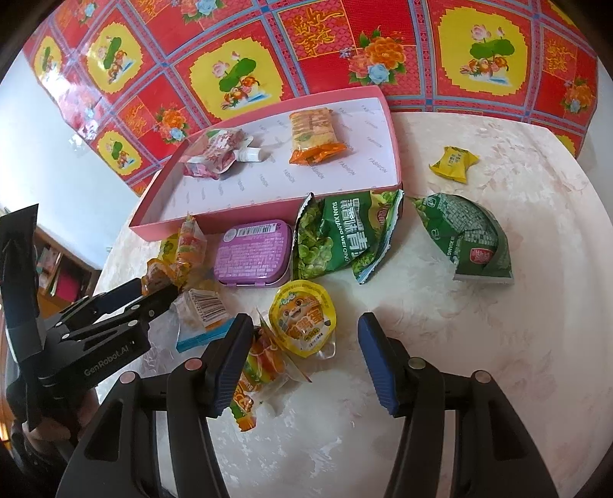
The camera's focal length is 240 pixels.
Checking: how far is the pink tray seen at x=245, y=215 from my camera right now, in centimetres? 16.3 cm, roughly.
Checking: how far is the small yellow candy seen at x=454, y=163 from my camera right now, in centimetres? 14.2 cm, roughly.
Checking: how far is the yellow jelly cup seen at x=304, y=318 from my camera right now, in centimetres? 11.6 cm, roughly.
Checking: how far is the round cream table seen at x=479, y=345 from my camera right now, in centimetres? 9.2 cm, roughly.
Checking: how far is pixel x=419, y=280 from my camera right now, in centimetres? 12.3 cm, roughly.
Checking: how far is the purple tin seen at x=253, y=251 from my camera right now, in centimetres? 15.2 cm, roughly.
